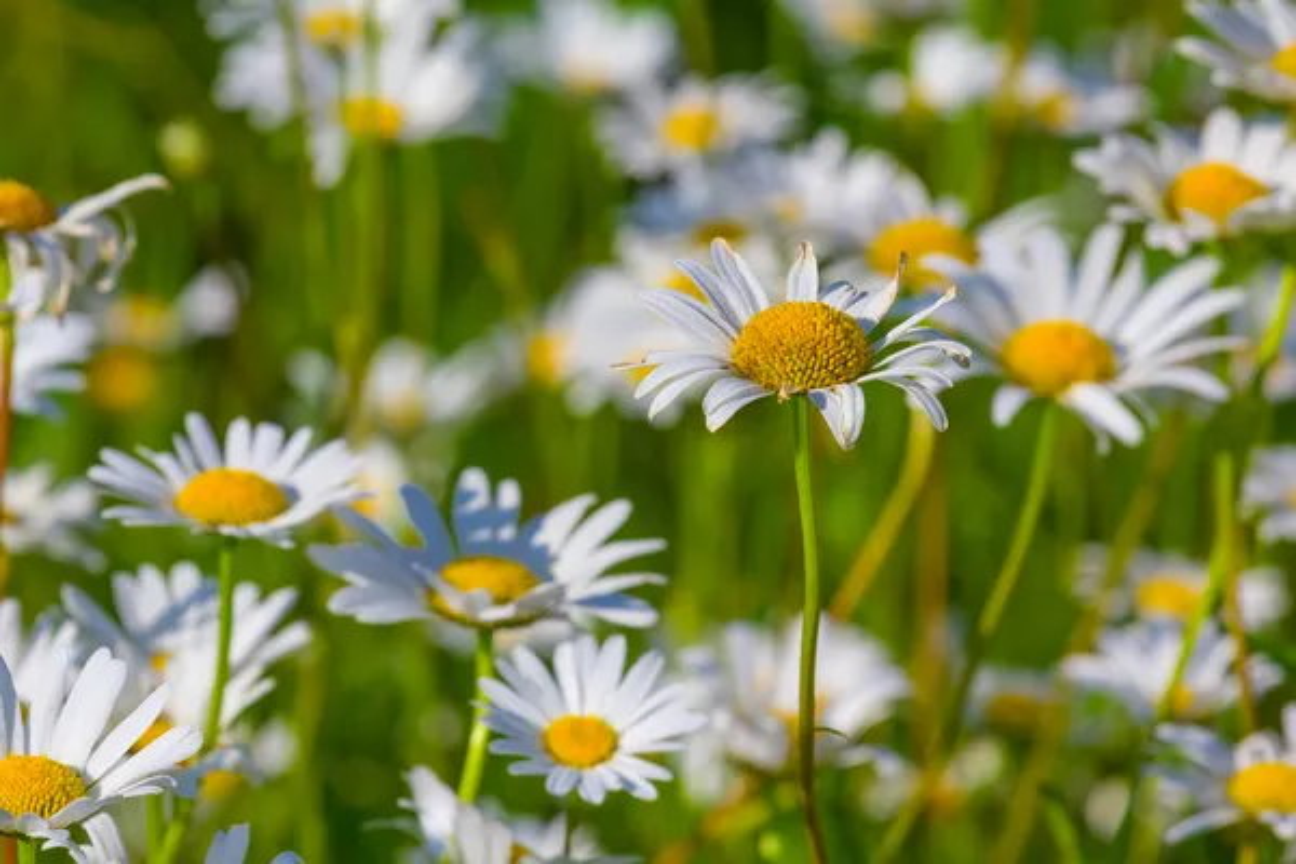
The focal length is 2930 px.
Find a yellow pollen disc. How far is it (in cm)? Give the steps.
Pixel: (802, 348)
Edge pixels: (733, 348), (871, 348)
Span in pixels = 871 - 733 = 138 px
Actual span ≈ 1.8 cm
Depth = focal length * actual span / span in pixels = 2930 * 1.8 / 138 = 38.2 cm
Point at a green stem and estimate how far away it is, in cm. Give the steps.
Pixel: (221, 644)
Edge pixels: (210, 750), (230, 538)
Span in pixels = sqrt((230 - 210)^2 + (750 - 538)^2) = 213 px
Actual span ≈ 2.8 cm
Depth = focal length * actual span / span in pixels = 2930 * 2.8 / 213 = 38.5 cm
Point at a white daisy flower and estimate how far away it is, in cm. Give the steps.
Pixel: (491, 564)
Edge pixels: (314, 560), (664, 547)
Span in pixels = sqrt((664 - 314)^2 + (560 - 547)^2) = 350 px
Actual span ≈ 4.8 cm
Depth = focal length * actual span / span in pixels = 2930 * 4.8 / 350 = 40.2 cm
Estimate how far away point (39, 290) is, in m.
0.41
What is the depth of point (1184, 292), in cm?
45.2
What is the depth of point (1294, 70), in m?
0.47
